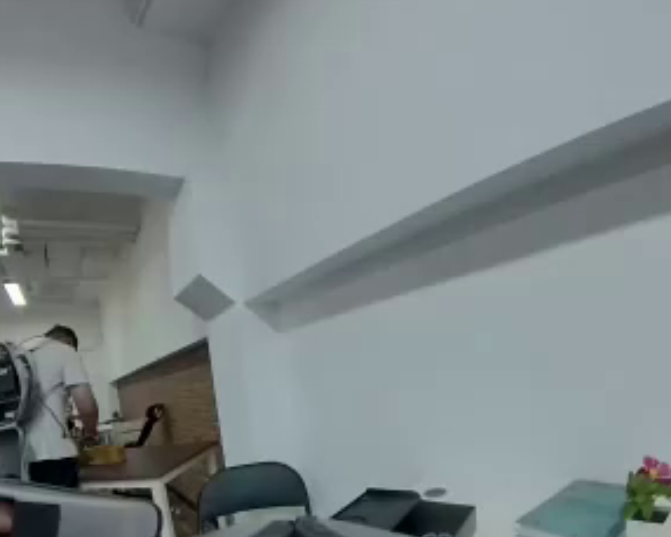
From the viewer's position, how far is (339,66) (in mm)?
1097

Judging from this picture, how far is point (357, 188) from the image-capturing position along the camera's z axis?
3.311 feet

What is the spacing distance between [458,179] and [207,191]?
1.202m

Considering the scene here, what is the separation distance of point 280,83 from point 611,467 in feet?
5.157

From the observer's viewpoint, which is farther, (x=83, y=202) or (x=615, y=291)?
(x=83, y=202)

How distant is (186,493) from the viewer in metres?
2.730

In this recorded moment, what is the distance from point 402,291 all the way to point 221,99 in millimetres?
1401

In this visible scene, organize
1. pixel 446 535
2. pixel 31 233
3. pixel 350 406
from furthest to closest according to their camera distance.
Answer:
pixel 31 233 → pixel 350 406 → pixel 446 535

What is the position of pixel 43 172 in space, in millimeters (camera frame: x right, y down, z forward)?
(-1243, -484, 1268)

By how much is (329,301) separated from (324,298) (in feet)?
0.087

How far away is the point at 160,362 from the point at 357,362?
2.384 meters

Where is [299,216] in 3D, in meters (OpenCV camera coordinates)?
(-0.120, -0.176, 1.206)

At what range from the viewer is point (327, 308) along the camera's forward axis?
1290 mm

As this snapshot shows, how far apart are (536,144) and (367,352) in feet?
2.508

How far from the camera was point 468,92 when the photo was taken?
768 mm

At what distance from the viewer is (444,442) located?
904 millimetres

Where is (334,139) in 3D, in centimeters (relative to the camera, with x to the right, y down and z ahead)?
(0.1, -39.6, 109.4)

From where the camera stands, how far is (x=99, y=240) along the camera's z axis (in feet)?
11.294

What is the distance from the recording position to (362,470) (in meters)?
1.115

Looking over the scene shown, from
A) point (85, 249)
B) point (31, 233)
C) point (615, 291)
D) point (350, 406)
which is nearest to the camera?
point (615, 291)

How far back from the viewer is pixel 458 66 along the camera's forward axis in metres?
0.788

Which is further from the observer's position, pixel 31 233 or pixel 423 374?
pixel 31 233

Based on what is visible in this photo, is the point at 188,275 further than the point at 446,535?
Yes
